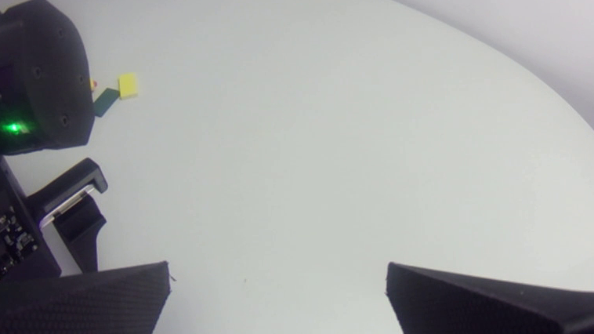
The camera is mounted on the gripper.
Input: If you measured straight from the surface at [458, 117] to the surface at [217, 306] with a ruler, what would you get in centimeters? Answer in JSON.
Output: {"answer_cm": 37.8}
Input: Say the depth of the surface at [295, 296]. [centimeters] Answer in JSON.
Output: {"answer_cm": 27.7}
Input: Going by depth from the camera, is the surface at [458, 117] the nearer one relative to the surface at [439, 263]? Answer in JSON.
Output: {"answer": false}
